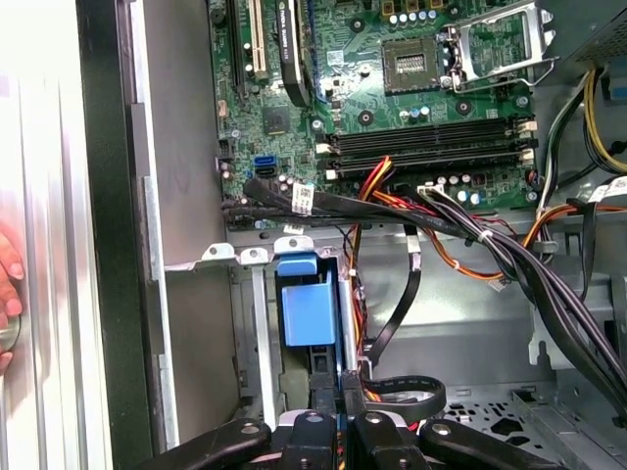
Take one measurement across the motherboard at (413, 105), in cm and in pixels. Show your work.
Physical span ≈ 24.2 cm
Edges: (217, 105), (530, 105)
Span in pixels = 530 - 217 = 313 px
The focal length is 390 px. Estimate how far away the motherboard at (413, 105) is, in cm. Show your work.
Depth = focal length · physical span / span in pixels = 390 · 24.2 / 313 = 30.2 cm
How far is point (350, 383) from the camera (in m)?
0.145
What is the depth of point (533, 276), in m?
0.216
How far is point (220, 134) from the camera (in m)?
0.314
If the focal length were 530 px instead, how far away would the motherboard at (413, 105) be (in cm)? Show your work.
Depth = focal length · physical span / span in pixels = 530 · 24.2 / 313 = 41.0 cm
